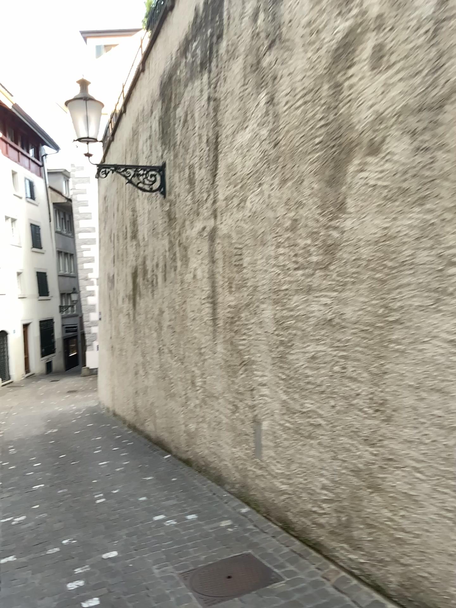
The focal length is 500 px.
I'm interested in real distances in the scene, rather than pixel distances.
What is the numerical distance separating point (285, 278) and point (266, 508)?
1785mm

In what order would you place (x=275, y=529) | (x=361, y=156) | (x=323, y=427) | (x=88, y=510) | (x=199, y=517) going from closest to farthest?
1. (x=361, y=156)
2. (x=323, y=427)
3. (x=275, y=529)
4. (x=199, y=517)
5. (x=88, y=510)

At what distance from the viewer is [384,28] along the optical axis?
240 cm

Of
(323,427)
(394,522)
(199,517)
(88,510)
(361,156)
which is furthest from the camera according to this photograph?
(88,510)

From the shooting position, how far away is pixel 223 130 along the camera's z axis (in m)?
4.55

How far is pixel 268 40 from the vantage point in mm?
3697

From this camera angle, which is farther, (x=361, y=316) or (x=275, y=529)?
(x=275, y=529)

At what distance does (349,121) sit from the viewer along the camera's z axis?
268 cm

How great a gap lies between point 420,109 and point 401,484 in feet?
5.52

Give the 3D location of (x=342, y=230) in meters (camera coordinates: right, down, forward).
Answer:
(0.63, -0.37, 2.75)

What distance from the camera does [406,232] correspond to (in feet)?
7.43

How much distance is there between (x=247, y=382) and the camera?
13.3 ft

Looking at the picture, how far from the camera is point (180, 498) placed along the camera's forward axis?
14.6 ft

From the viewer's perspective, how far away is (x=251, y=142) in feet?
12.9

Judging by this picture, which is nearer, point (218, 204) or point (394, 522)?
point (394, 522)

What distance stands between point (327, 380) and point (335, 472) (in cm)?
52

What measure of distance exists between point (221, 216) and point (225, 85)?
1168 mm

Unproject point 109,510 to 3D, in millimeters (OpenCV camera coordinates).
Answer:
(-1016, 1841, 4359)

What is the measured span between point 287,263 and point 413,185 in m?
1.25

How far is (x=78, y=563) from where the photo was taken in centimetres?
342

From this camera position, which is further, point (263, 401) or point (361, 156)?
point (263, 401)

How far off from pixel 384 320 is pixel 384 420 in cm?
48

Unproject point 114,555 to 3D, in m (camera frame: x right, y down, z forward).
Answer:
(-0.77, 1.77, 3.45)
